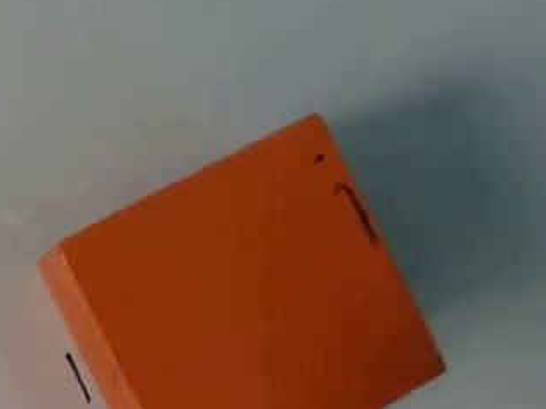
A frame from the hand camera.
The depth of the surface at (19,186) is 0.225 m.
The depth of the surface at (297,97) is 0.244 m.
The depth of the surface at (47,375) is 0.221 m.
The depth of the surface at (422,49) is 0.255 m.
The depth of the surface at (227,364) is 0.175 m.
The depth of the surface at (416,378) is 0.182 m.
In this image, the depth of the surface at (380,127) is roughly 0.249 m.
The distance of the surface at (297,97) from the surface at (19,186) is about 0.066 m.
